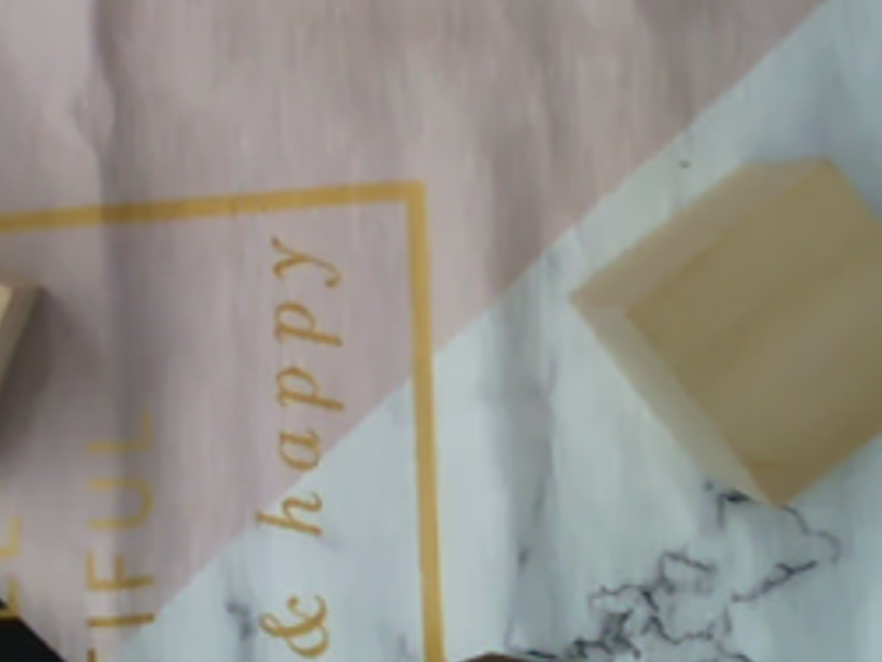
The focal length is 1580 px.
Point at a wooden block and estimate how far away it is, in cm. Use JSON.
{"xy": [778, 331], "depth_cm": 37.3}
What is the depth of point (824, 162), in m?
0.371
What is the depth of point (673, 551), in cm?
42.7
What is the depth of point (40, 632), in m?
0.422
